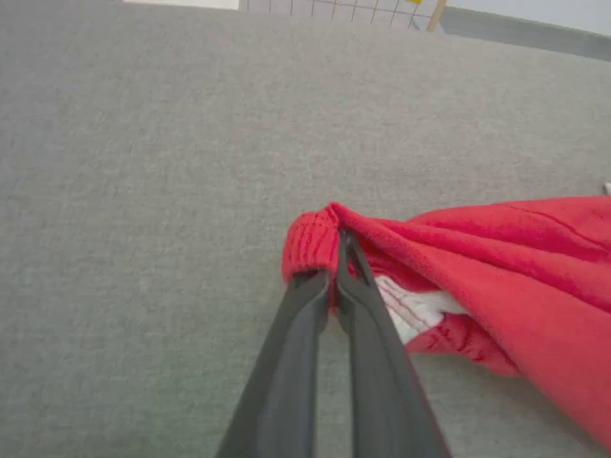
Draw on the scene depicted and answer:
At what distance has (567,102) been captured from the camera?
25.8cm

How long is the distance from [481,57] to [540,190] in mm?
155

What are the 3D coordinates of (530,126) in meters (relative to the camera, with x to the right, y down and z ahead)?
(0.177, -0.081, 0.232)

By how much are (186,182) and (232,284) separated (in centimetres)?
6.5

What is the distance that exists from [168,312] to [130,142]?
10.4 cm

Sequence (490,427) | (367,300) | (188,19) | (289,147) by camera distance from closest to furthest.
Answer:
(367,300), (490,427), (289,147), (188,19)

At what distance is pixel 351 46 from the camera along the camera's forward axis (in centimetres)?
25.7

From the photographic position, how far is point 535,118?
0.784ft

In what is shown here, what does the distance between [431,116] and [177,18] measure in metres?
0.22

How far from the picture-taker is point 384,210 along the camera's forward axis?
181mm

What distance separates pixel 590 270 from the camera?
0.15 metres

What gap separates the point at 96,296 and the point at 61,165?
0.266ft

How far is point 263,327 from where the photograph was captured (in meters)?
0.15

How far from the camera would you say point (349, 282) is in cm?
8.9

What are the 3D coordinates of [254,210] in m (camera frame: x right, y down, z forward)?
(-0.028, -0.011, 0.173)

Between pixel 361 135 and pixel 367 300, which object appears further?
pixel 361 135

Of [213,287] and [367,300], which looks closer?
[367,300]

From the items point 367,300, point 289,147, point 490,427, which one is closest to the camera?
point 367,300

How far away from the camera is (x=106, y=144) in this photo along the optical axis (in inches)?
7.16

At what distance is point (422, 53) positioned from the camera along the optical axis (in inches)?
10.46

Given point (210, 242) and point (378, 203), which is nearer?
point (210, 242)

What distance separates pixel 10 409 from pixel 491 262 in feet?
0.71

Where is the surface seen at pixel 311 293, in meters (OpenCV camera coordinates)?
(0.002, 0.017, 0.085)
